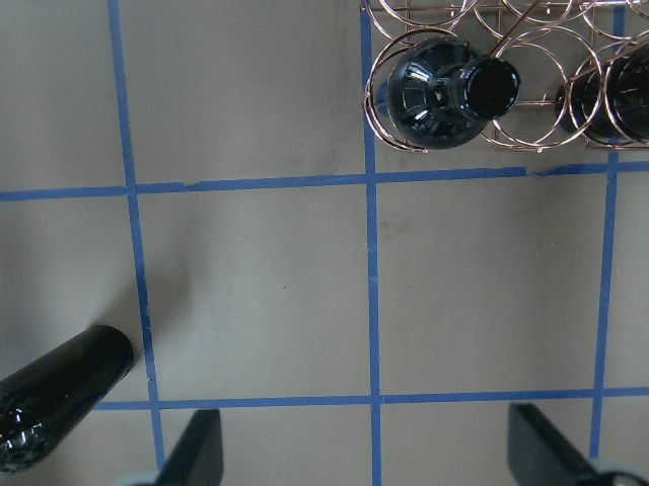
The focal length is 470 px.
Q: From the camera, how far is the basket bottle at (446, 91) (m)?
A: 0.253 m.
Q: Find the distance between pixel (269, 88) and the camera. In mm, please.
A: 457 mm.
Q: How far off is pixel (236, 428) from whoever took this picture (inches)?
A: 20.5 in.
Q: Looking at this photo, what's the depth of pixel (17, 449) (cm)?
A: 34.8 cm.
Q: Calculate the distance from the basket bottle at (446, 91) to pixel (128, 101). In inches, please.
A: 13.5 in.
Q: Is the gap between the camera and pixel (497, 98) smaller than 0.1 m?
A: No.
